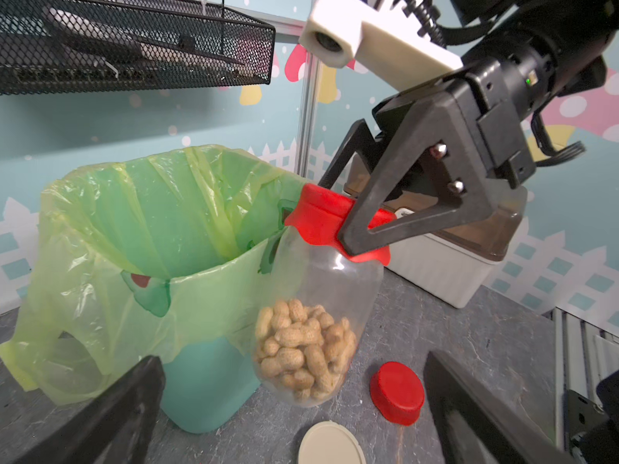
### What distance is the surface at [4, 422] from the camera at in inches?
11.1 inches

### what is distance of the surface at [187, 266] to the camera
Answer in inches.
13.1 inches

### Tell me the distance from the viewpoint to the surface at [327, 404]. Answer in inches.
14.3 inches

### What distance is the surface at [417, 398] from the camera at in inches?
14.3 inches

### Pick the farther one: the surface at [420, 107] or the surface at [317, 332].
the surface at [317, 332]

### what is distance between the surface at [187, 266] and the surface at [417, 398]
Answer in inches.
13.7 inches

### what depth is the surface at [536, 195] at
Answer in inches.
22.0 inches

